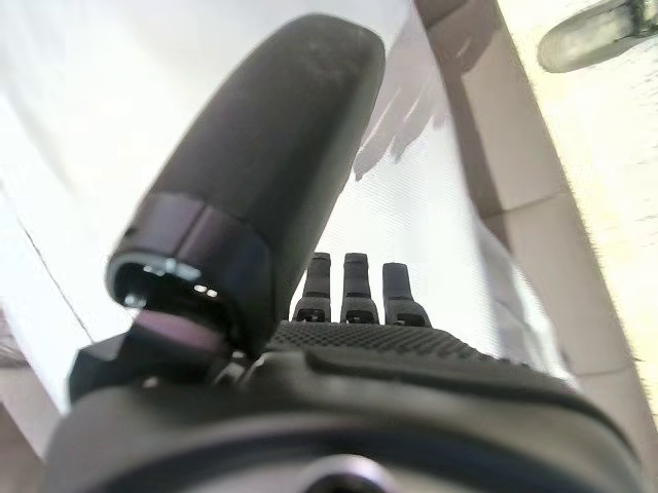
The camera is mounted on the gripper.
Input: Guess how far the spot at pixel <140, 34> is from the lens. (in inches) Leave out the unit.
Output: 11.7
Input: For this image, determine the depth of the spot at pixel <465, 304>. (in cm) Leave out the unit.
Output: 31.4
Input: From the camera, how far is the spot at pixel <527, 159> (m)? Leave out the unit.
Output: 0.364
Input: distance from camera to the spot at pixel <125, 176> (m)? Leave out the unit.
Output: 0.323
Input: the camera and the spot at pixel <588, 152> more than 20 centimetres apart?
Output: yes
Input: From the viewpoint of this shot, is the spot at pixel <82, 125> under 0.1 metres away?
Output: no
